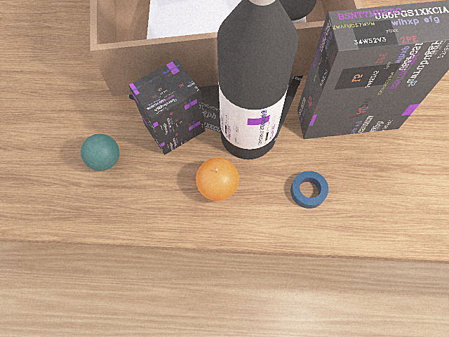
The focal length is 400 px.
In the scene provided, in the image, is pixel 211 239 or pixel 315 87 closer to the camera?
pixel 315 87

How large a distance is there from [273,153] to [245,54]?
254 millimetres

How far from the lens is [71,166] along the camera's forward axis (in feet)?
2.079

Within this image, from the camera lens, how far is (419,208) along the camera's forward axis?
603 millimetres

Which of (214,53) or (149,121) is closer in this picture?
(149,121)

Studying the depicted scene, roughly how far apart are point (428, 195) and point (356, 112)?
0.172 metres

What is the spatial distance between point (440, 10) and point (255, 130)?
0.255 m

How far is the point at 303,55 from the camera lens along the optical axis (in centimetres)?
64.0

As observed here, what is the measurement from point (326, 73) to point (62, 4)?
1.770 ft

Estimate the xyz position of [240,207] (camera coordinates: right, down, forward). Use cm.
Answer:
(2.5, 5.9, 60.6)

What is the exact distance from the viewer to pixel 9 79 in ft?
2.278

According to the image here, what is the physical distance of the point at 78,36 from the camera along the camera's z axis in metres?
0.727

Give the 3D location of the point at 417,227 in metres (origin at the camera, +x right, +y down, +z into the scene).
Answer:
(0.284, 0.087, 0.592)

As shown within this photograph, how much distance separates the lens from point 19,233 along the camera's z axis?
1.951 feet

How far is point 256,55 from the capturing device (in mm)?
406

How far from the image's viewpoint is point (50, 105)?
2.213ft

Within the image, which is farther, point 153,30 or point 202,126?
point 153,30
